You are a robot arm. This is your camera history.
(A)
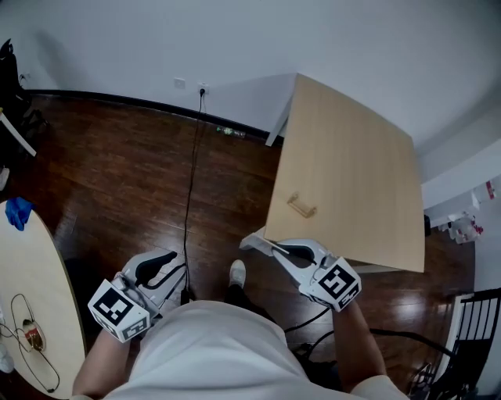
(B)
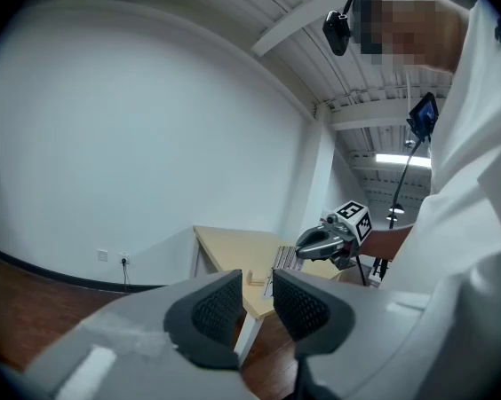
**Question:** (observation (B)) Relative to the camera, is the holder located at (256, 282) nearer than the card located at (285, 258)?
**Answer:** no

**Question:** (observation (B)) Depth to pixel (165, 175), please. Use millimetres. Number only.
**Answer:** 928

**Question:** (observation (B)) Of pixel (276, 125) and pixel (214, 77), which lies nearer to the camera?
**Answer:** pixel (214, 77)

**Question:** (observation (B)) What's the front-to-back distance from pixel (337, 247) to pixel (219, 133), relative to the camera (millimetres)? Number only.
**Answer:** 851

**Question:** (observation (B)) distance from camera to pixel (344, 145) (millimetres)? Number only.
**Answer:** 2349

